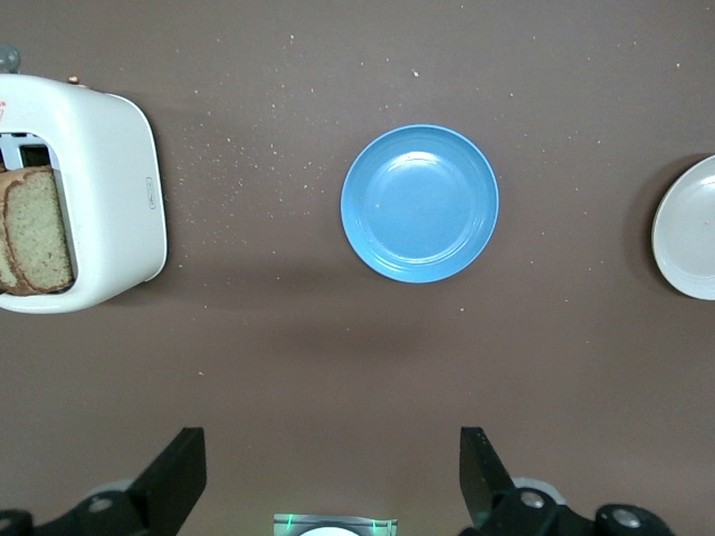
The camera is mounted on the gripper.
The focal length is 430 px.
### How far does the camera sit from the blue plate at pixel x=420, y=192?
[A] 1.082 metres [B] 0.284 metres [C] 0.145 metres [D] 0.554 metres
D

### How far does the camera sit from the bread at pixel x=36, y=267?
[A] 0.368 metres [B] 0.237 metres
A

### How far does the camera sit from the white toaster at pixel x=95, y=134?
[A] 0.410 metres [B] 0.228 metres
A

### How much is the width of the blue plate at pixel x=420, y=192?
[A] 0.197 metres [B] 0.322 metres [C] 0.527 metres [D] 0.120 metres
A

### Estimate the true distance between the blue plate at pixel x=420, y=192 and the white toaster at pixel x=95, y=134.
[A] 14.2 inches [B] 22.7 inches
A

